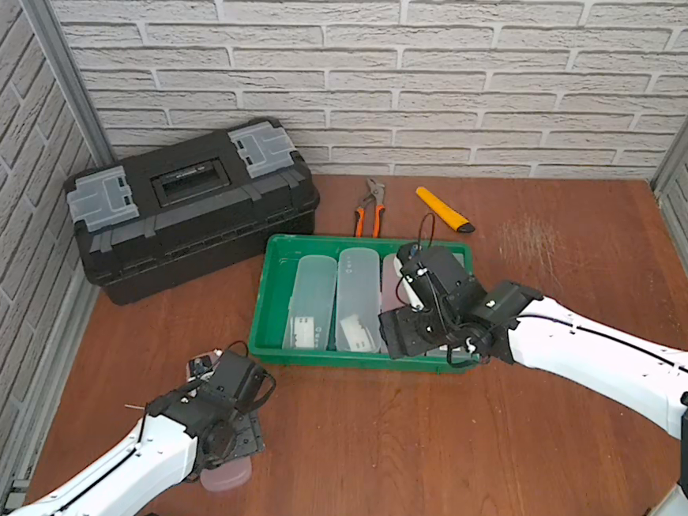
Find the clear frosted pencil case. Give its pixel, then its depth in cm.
(307, 326), 98.0 cm
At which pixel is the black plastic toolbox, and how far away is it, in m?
(138, 221), 0.928 m
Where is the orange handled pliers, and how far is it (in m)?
(377, 190), 1.205 m
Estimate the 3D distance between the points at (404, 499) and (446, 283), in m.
0.371
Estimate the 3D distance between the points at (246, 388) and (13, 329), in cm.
46.3
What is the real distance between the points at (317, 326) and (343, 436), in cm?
18.9
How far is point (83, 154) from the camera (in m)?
1.145
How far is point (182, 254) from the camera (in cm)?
97.7
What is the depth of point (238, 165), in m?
1.009
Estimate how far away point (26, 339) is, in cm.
96.4
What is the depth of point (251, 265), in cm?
108.0
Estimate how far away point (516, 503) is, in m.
0.829
